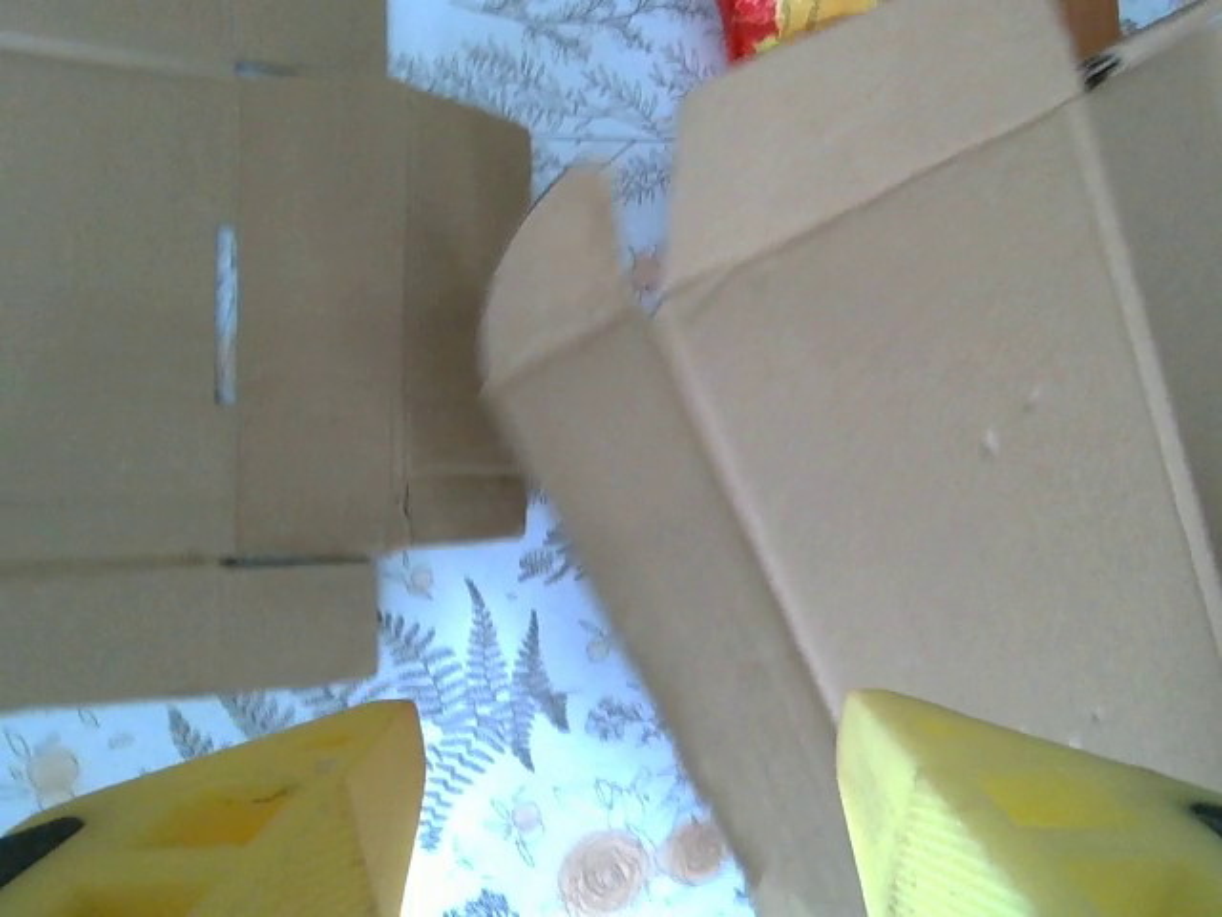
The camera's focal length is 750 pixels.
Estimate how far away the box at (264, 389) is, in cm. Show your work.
Actual size ≈ 20.3 cm
Edge pixels: (264, 79), (264, 686)
Size in pixels = 686 − 79 = 607 px
Depth = focal length × actual size / size in pixels = 750 × 20.3 / 607 = 25.1 cm
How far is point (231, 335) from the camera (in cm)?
24.4
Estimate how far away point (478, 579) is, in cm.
27.4
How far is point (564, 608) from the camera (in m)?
0.28
